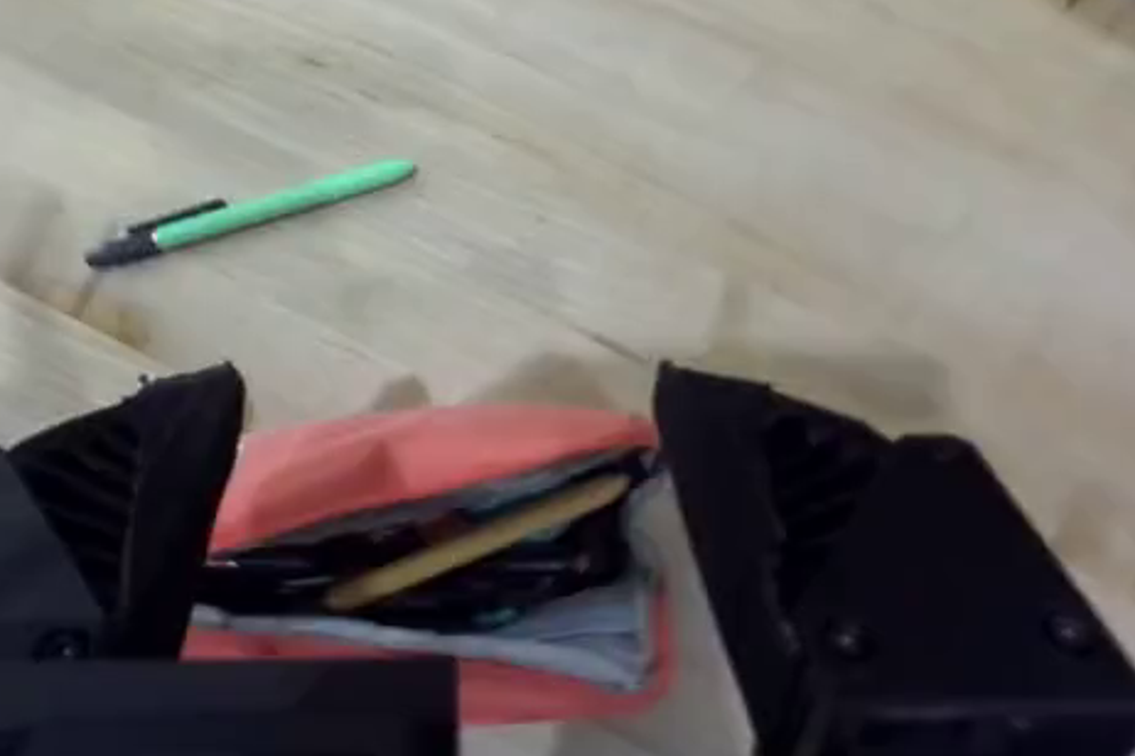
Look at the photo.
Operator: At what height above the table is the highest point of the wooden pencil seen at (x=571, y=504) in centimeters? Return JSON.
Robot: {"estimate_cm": 5.1}
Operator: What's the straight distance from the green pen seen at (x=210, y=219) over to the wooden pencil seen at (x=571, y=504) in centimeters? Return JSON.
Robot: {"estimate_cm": 19.0}
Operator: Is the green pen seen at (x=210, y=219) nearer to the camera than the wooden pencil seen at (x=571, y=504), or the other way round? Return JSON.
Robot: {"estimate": "wooden pencil"}
